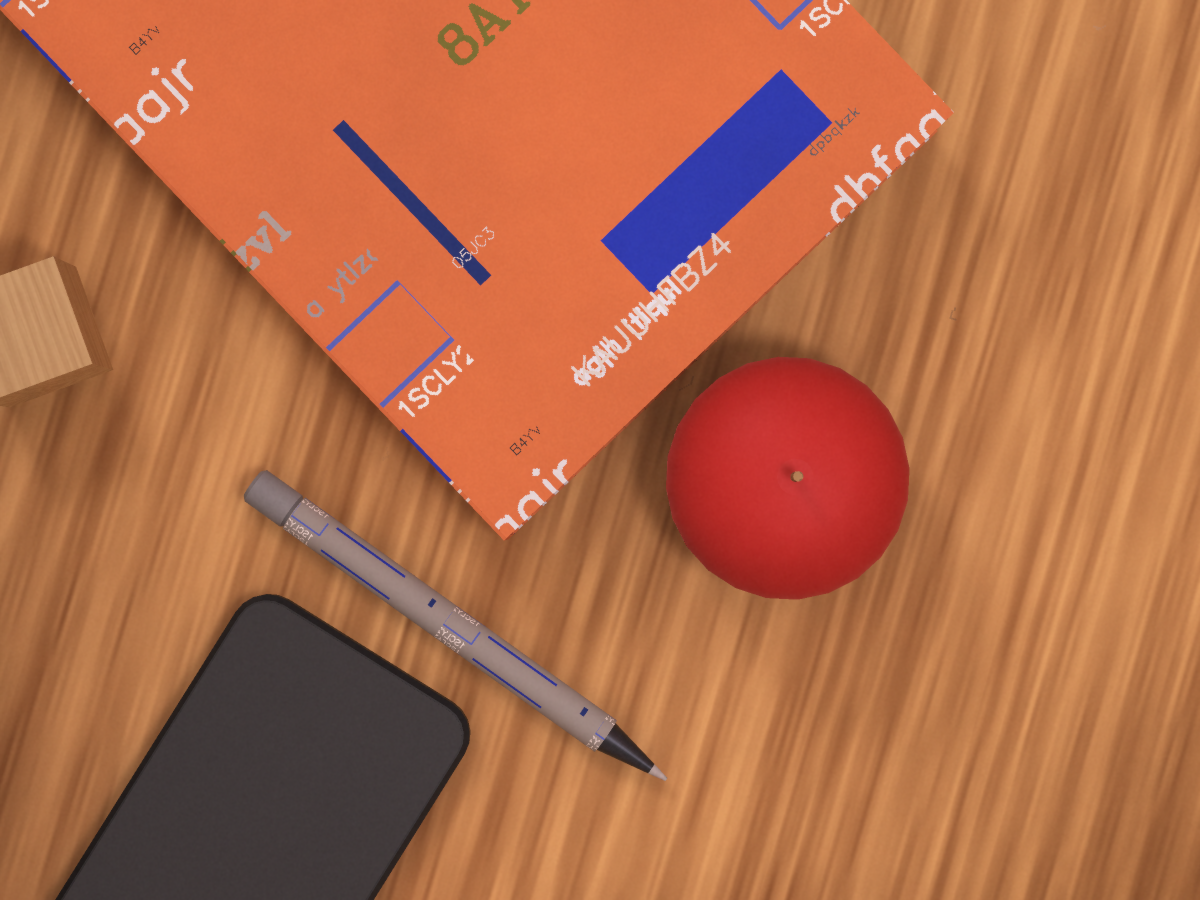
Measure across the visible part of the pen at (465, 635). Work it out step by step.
Actual size ≈ 13.7 cm
Opposite edges: (252, 483), (666, 779)
Size in the image = √((666 - 252)² + (779 - 483)²) = 509 px
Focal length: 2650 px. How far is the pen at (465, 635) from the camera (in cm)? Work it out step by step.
Depth = focal length · actual size / size in the image = 2650 · 13.7 / 509 = 71.3 cm
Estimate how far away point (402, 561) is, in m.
0.722
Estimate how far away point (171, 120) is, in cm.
69.0
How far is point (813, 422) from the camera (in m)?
0.666
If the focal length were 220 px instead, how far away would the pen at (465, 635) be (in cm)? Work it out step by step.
Depth = focal length · actual size / size in the image = 220 · 13.7 / 509 = 5.9 cm
